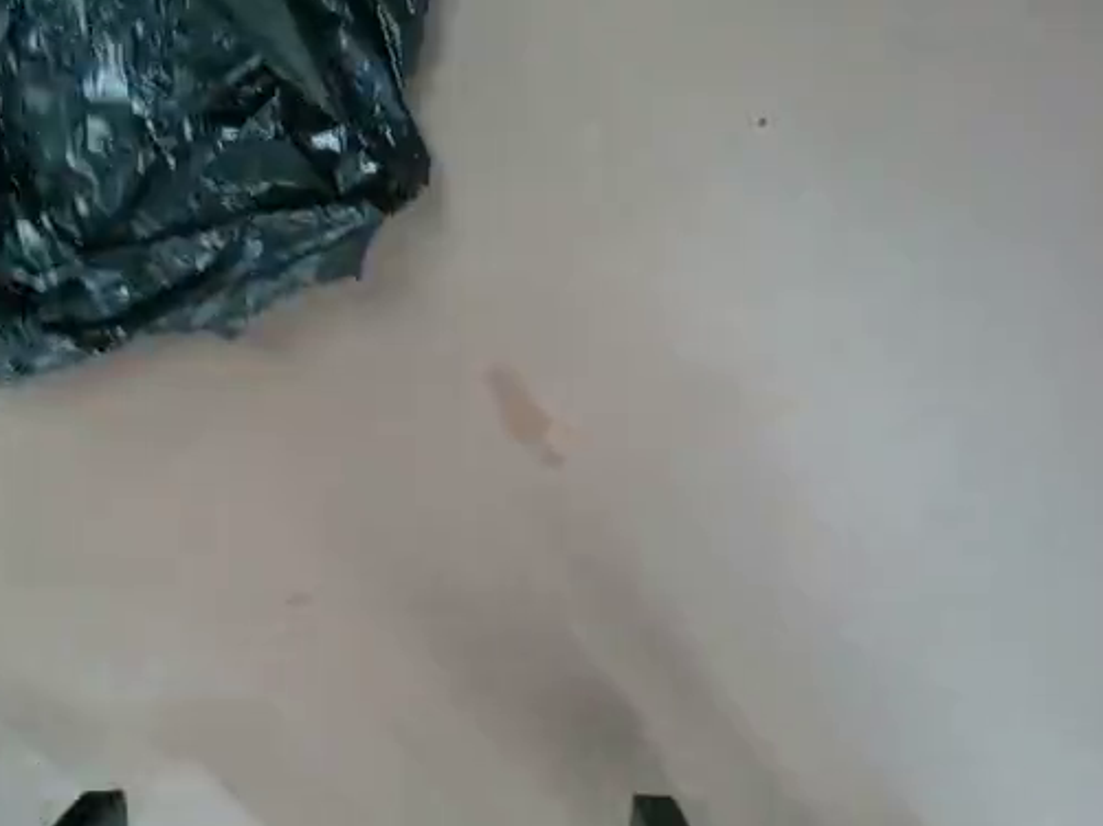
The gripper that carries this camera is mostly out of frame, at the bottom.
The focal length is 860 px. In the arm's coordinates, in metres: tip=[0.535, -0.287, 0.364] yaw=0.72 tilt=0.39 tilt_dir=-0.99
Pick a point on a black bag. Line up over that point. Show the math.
Black bag: at (27, 179)
Going straight down, the gripper lands at: (464, 295)
Gap right in the image ≈ -0.236 m
Gap up in the image ≈ 0.063 m
Image right, in the arm's axes = (cos(yaw), sin(yaw)) = (cos(0.72), sin(0.72)) = (0.752, 0.659)
Image up, in the arm's axes = (-sin(yaw), cos(yaw)) = (-0.659, 0.752)
Move = gap right × image right + gap up × image up = -0.236 × (0.752, 0.659) + 0.063 × (-0.659, 0.752) = (-0.219, -0.108) m
Goal = tip + move = (0.535, -0.287) + (-0.219, -0.108) = (0.316, -0.395) m
Length of the move = √((-0.219)² + (-0.108)²) = 0.244 m
Lined up before moving (within 0.02 m)? 0.244 ≥ 0.02, so no
